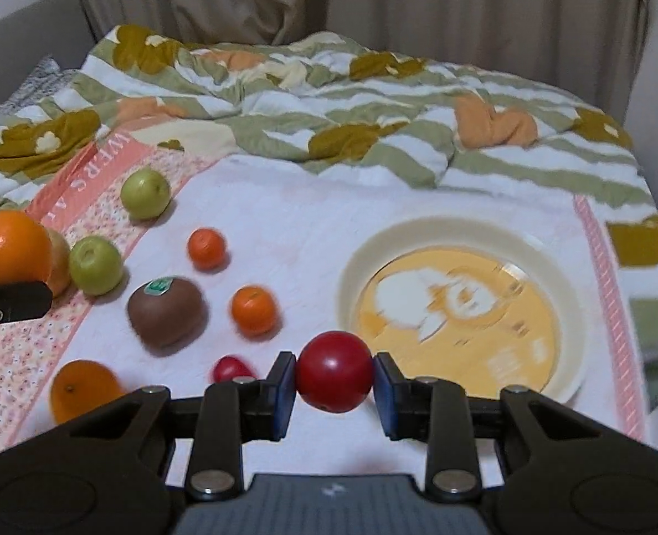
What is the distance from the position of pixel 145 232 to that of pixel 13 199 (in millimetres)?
725

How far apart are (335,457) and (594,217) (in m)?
0.378

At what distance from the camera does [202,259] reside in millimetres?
353

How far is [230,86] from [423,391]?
1076mm

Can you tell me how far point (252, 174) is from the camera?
1.576 feet

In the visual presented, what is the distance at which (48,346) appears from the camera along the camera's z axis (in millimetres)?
309

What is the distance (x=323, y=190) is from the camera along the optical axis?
1.455ft

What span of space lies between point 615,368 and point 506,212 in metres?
0.204

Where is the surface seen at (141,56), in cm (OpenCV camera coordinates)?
(-55.8, -62.4, 102.3)

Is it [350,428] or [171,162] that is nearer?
[350,428]

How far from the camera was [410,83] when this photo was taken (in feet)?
3.497

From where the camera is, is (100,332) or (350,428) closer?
(350,428)

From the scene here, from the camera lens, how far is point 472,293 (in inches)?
13.04

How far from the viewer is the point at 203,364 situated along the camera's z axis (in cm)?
29.9

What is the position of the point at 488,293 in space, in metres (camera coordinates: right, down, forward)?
(0.134, 0.022, 0.330)

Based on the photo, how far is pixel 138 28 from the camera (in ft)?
3.496

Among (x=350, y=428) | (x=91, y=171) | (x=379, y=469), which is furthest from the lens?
(x=91, y=171)

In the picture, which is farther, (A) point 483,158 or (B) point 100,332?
(A) point 483,158

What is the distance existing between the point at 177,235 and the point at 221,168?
141mm

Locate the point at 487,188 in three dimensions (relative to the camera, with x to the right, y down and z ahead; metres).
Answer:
(0.312, -0.156, 0.764)

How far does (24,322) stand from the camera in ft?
1.070

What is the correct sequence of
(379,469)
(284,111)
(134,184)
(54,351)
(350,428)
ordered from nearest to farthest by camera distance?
(379,469)
(350,428)
(54,351)
(134,184)
(284,111)

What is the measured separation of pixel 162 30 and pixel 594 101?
1.704m
